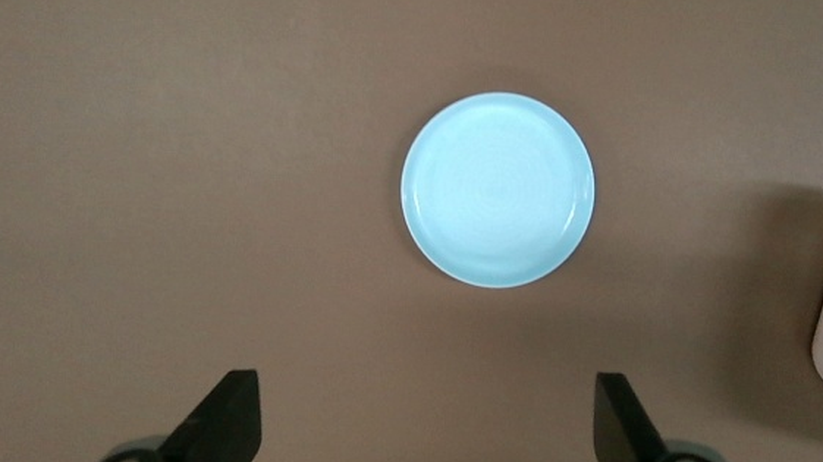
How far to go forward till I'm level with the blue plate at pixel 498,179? 39.7 centimetres
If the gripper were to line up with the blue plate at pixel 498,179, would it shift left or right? Right
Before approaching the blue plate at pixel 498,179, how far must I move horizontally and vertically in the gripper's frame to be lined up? 4.4 centimetres right, 3.7 centimetres up
